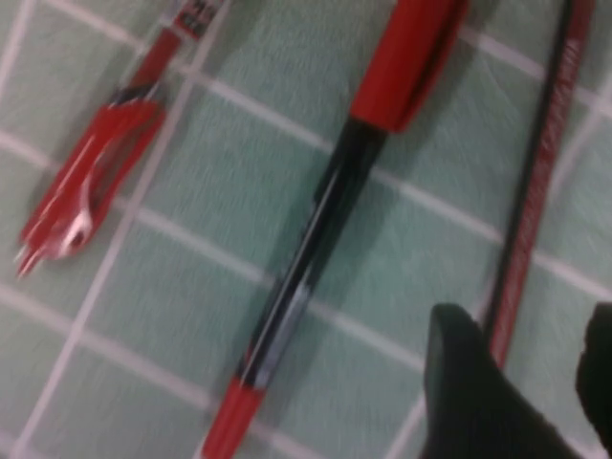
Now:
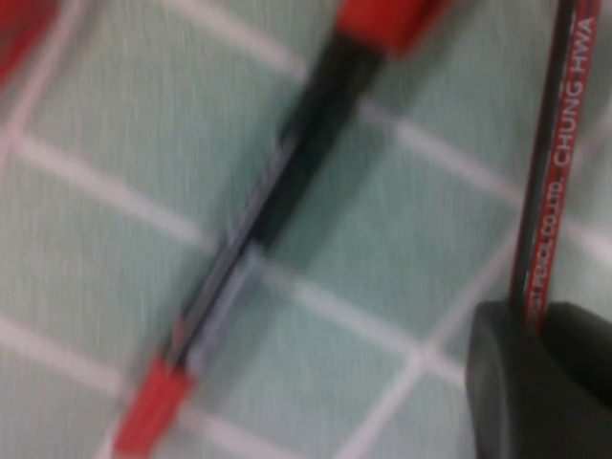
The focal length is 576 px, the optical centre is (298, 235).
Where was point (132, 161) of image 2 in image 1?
[213, 223]
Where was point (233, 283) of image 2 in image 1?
[290, 313]
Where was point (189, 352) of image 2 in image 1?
[258, 367]
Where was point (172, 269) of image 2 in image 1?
[244, 303]
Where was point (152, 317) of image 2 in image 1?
[230, 342]
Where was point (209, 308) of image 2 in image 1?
[272, 333]
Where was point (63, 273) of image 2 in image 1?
[164, 309]
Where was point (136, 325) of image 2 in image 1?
[218, 348]
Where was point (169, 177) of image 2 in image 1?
[240, 234]
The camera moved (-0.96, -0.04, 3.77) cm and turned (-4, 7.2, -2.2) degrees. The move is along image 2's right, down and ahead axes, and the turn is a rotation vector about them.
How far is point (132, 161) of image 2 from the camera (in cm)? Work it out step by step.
In image 1: (213, 223)
Lens distortion: small
Corrected for the turn = (213, 223) rotated by (4, -7.2, 2.2) degrees = (138, 177)
Parallax in y = 177 - 161 = 16 px
Pixels from centre = 177 - 235 = -58 px
Depth = (focal length · move down - pixels from centre · move ahead) / parallax = (576 · (-0.04) - (-58) · 3.77) / 16 = (-23.04 - (-218.66)) / 16 = 195.62 / 16 = 12.2 cm
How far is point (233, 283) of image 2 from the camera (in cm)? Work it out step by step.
In image 1: (290, 313)
Lens distortion: small
Corrected for the turn = (290, 313) rotated by (4, -7.2, 2.2) degrees = (215, 271)
Parallax in x = 215 - 233 = -18 px
Pixels from centre = 215 - 298 = -83 px
Depth = (focal length · move right - pixels from centre · move ahead) / parallax = (576 · (-0.96) - (-83) · 3.77) / (-18) = (-552.96 - (-312.91)) / (-18) = -240.05 / (-18) = 13.3 cm
